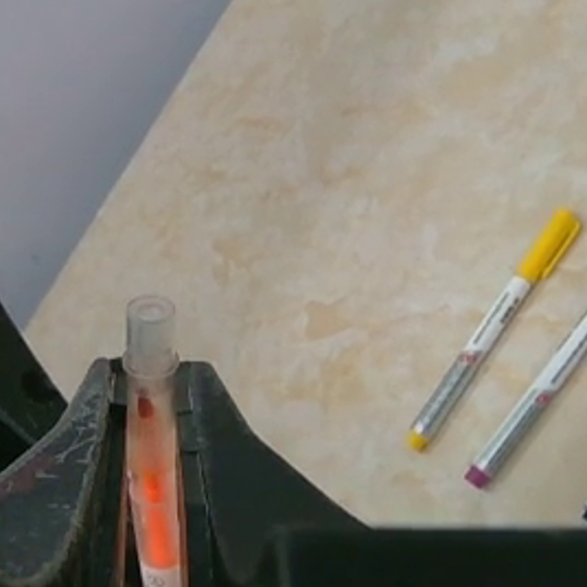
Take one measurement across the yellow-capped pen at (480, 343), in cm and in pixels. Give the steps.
True size ~ 13.8 cm
Edge pixels: (410, 442), (573, 214)
Size in pixels = sqrt((573 - 410)**2 + (442 - 214)**2) = 280 px
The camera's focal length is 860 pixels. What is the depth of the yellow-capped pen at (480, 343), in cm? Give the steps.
Distance from the camera = focal length * true size / size in pixels = 860 * 13.8 / 280 = 42.4 cm
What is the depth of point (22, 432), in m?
0.190
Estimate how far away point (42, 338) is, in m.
0.735
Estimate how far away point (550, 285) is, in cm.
41.9
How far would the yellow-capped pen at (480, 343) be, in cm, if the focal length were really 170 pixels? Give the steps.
Distance from the camera = focal length * true size / size in pixels = 170 * 13.8 / 280 = 8.4 cm
